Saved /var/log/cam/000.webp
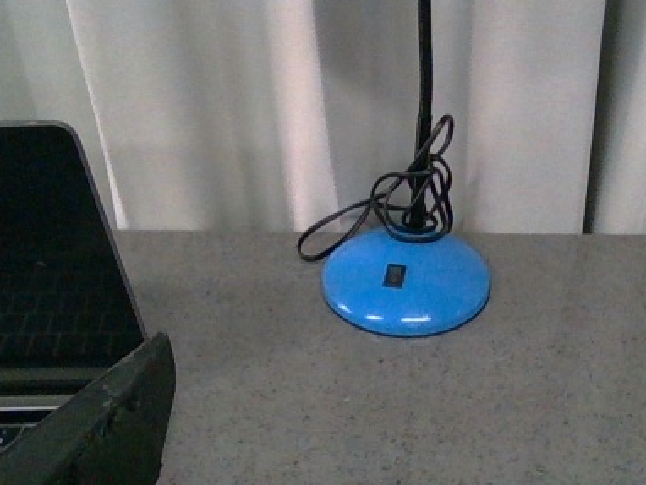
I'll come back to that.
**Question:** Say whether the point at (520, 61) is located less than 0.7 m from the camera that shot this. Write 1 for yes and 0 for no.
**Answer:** 1

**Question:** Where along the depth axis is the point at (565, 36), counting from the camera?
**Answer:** 0.511 m

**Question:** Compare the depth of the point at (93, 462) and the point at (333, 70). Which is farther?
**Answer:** The point at (333, 70)

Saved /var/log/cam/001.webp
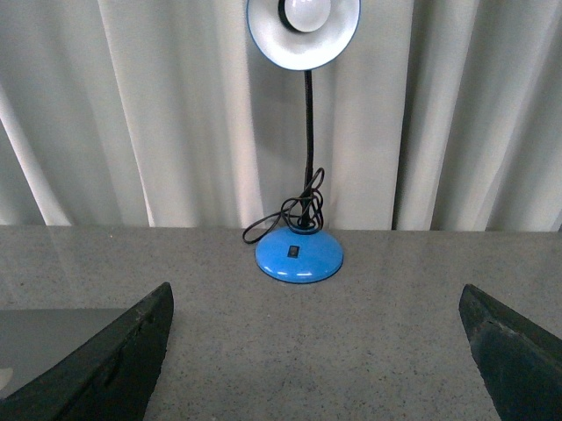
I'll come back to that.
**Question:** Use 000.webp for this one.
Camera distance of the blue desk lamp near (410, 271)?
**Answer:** 0.528 m

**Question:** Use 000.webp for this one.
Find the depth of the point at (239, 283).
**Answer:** 0.579 m

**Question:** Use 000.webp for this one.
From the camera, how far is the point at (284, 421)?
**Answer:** 0.449 m

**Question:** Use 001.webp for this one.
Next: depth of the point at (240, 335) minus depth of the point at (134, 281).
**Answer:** -0.083 m

